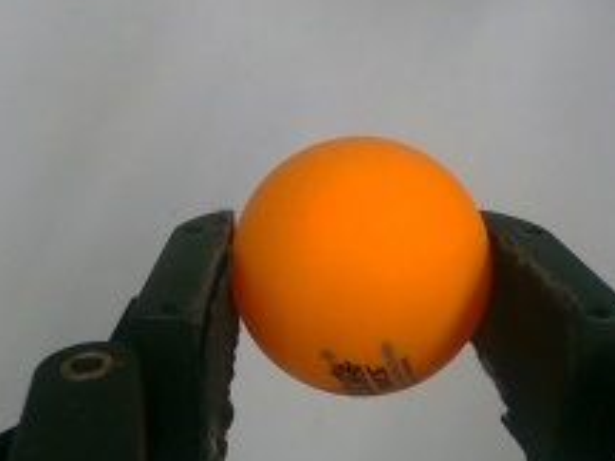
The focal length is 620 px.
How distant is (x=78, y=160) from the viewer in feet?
0.896

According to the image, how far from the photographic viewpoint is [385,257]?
7.2 centimetres

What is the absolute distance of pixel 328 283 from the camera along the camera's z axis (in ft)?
0.238

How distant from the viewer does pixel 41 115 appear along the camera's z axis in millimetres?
278

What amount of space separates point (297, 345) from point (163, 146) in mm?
220

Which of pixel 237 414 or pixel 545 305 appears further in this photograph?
pixel 237 414

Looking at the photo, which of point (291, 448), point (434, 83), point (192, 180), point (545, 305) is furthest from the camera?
point (434, 83)

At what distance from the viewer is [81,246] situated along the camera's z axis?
0.860ft

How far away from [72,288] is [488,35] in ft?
0.761

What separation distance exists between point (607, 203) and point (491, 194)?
56mm

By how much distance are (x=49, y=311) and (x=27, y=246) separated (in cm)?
3.1

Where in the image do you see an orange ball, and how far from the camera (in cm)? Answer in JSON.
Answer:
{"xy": [360, 266], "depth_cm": 7.2}

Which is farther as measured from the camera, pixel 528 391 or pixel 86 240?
pixel 86 240

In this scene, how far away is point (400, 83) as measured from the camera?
0.980ft

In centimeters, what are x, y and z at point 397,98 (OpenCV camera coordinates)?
(4.3, -6.3, 29.6)

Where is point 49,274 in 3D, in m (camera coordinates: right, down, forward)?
(-0.108, 0.018, 0.257)

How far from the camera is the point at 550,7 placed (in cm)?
31.9

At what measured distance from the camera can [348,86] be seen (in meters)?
0.296
